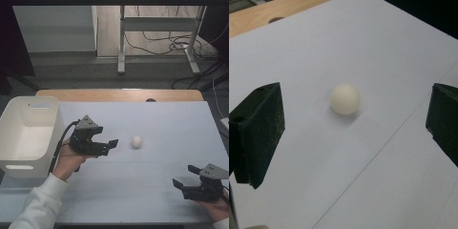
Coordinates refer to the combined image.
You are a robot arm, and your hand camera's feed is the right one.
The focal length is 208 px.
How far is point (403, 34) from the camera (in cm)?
43.5
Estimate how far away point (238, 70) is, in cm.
30.2
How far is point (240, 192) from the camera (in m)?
0.204
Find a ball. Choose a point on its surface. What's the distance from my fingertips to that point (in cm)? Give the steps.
Where the fingertips would meet: pixel (351, 105), depth ≈ 10.8 cm
Ball: pixel (345, 99), depth ≈ 25.6 cm
Ahead = object depth - fingertip depth = 25.6 - 10.8 = 14.8 cm
Right of the fingertips ≈ 0.0 cm
Down from the fingertips ≈ -1.4 cm
Distance = √(ahead² + right² + down²) = √(14.8² + 0.0² + (-1.4)²) = 14.9 cm
